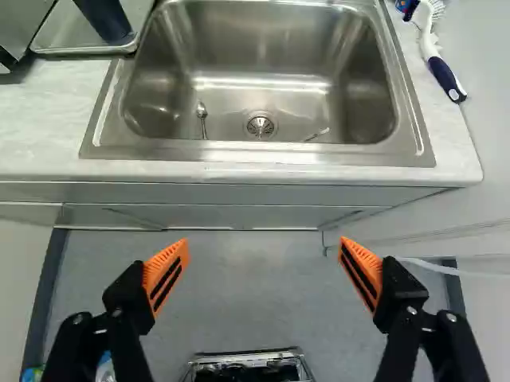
What's the actual width across the round drain seen at (260, 127)?
A) 298 millimetres B) 159 millimetres C) 85 millimetres
Answer: C
